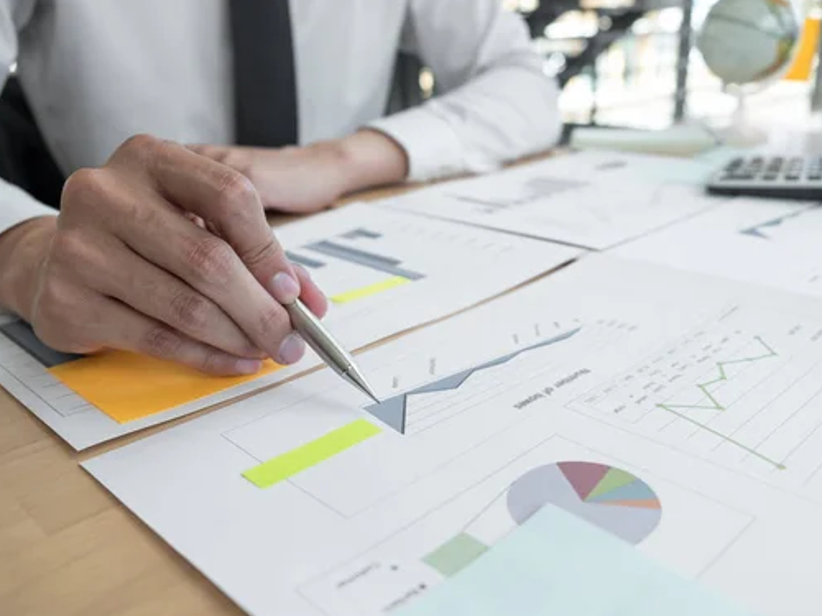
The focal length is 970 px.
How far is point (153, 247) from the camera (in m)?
0.333
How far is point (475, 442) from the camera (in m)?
0.294
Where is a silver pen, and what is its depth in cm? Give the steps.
Location: (327, 347)
Edges: (288, 304), (377, 403)
Apparent size = √((377 − 288)² + (403 − 304)²) = 133 px
Actual size ≈ 4.5 cm
Distance from the camera = focal length × actual size ÷ apparent size = 970 × 4.5 ÷ 133 = 32.8 cm
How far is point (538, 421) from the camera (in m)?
0.304
